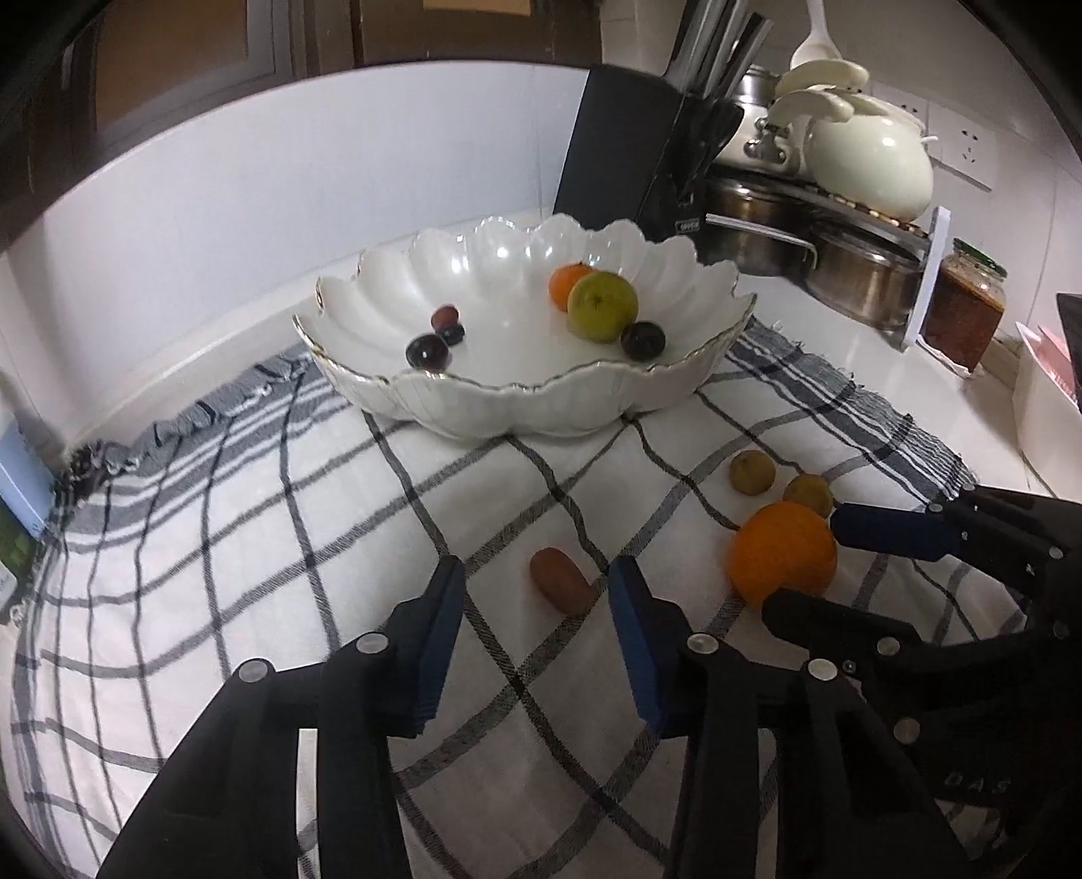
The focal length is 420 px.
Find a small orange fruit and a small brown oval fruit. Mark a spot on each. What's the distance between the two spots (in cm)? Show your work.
Small orange fruit: pixel (786, 544), depth ~ 13.2 cm
Small brown oval fruit: pixel (558, 578), depth ~ 15.3 cm
Offset in the image plane ~ 8.5 cm
Depth offset = 15.3 - 13.2 = 2.1 cm
Straight-line distance = sqrt(offset in the image plane**2 + depth offset**2) = sqrt(8.5**2 + 2.1**2) = 8.8 cm
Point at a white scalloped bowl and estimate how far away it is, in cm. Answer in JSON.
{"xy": [520, 373], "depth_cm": 26.1}
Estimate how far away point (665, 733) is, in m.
0.062
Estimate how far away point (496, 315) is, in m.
0.324
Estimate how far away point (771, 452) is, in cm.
20.9
